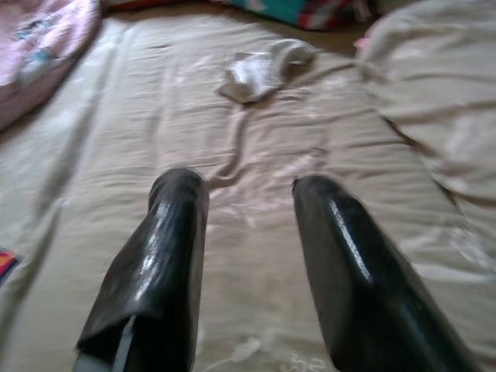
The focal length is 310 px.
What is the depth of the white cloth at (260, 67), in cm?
54.1
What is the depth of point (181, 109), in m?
0.51
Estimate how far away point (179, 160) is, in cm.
43.3
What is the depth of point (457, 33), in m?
0.35
